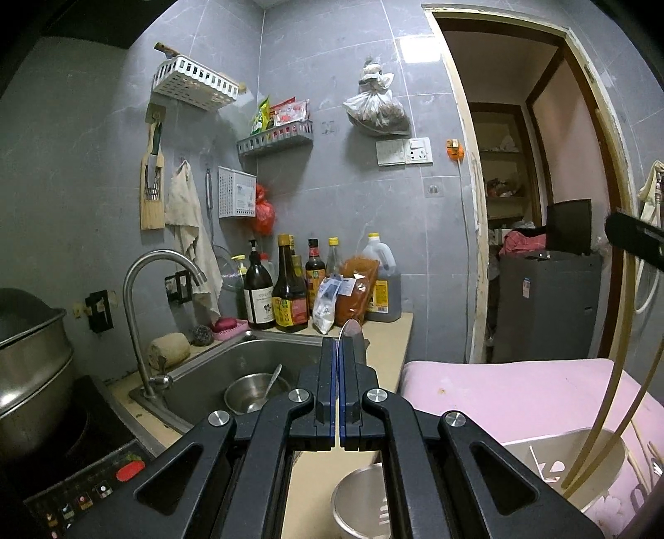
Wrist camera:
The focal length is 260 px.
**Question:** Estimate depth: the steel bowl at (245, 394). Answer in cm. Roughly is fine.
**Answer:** Roughly 58 cm.

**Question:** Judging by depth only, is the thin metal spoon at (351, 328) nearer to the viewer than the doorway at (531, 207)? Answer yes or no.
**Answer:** yes

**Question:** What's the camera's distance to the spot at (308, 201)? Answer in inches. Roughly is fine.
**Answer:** It's roughly 33 in from the lens.

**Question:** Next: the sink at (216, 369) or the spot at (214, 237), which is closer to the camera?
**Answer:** The sink at (216, 369) is the nearer one.

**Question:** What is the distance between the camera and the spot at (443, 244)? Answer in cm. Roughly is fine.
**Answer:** Close to 71 cm.

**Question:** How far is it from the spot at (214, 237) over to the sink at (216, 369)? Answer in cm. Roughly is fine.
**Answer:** About 38 cm apart.

